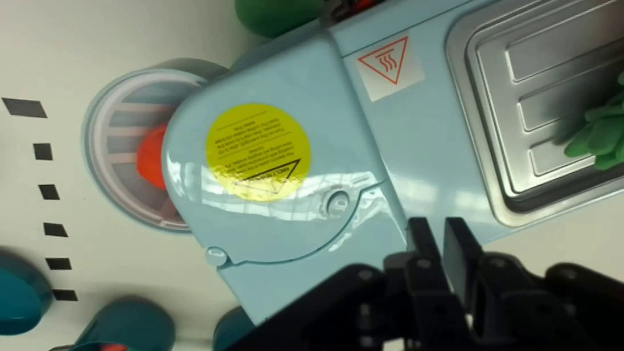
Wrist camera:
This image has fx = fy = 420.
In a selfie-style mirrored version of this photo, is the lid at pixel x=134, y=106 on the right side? yes
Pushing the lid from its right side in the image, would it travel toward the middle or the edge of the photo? the edge
